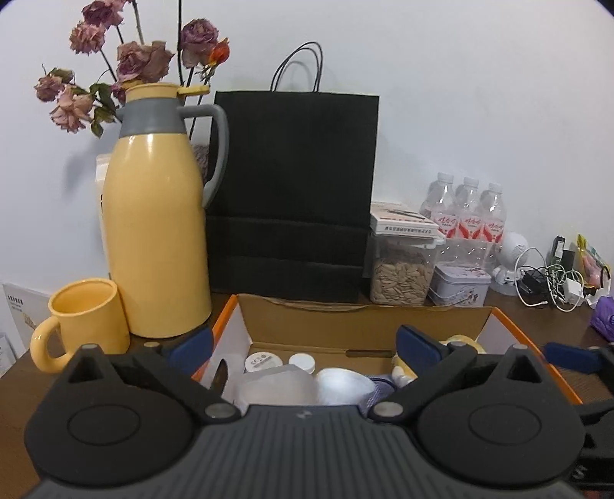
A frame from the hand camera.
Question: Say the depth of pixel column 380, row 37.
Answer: 42 centimetres

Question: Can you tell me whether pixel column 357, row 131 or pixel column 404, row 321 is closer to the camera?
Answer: pixel column 404, row 321

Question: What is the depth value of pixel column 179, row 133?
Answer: 30 centimetres

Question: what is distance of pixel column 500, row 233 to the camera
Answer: 49 centimetres

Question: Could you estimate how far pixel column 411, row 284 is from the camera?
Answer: 44 centimetres

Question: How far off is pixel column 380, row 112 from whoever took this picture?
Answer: 48 centimetres

